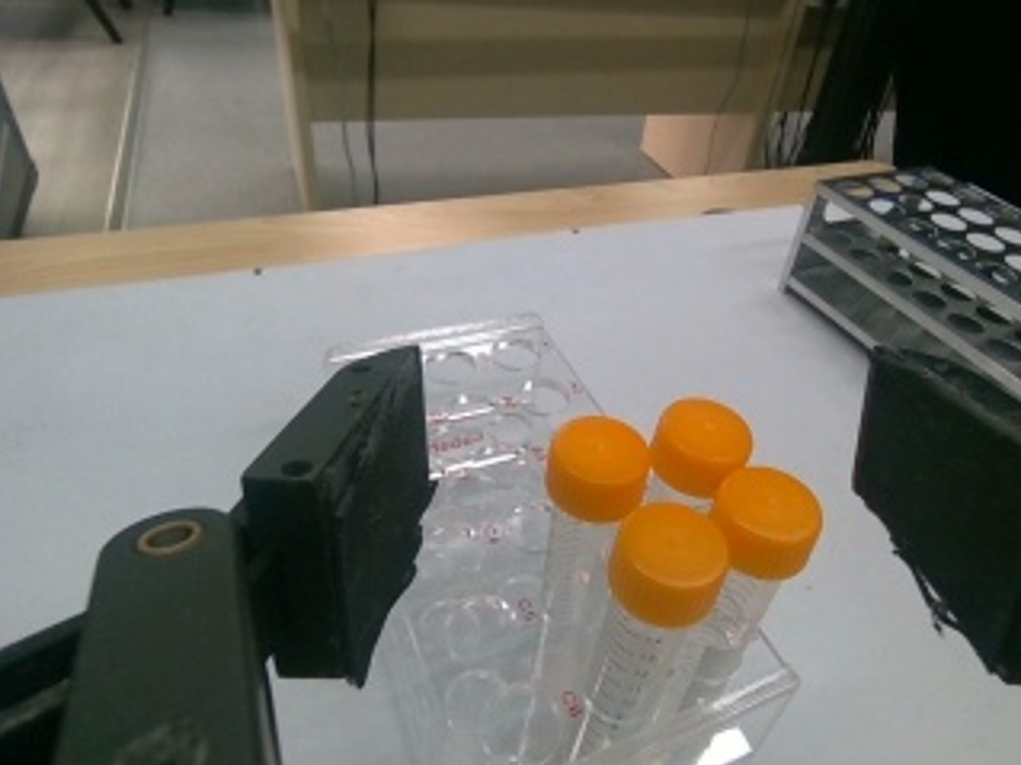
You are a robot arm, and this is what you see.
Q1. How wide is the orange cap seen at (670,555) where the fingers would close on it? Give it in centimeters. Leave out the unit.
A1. 1.9

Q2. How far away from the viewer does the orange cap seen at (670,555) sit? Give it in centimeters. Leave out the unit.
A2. 12.2

